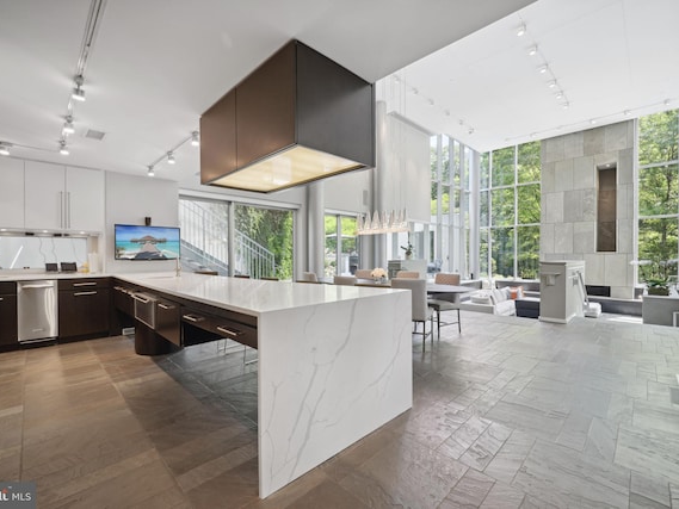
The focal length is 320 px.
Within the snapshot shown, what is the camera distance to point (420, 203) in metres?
10.2

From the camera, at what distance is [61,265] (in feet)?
15.2

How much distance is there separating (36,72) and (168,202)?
3.30 m

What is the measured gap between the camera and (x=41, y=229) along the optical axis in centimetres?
432

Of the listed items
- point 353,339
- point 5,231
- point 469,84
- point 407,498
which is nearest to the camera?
point 407,498

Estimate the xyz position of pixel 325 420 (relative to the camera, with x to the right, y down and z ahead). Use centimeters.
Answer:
(-8, 93, 177)

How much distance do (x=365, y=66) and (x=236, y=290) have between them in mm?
1970

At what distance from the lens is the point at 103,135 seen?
3.56 meters

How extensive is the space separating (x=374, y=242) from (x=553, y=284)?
434cm

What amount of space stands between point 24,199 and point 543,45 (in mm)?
8331

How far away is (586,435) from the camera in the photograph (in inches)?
79.7

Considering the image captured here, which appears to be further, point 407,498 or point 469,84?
point 469,84

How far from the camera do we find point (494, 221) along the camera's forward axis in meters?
12.2

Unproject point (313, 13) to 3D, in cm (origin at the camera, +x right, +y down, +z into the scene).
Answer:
(-16, -142, 186)

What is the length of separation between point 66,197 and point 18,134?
4.15 ft

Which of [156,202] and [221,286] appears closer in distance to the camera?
[221,286]

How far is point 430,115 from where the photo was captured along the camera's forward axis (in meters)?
8.47

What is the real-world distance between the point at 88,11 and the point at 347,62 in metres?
1.60

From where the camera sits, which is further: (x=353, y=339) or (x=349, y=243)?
(x=349, y=243)

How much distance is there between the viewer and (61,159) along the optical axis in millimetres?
4310

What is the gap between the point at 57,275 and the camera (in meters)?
4.17

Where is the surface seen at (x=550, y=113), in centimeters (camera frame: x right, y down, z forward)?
(560, -374, 847)

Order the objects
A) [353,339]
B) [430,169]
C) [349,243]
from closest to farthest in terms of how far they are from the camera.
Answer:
[353,339] → [349,243] → [430,169]
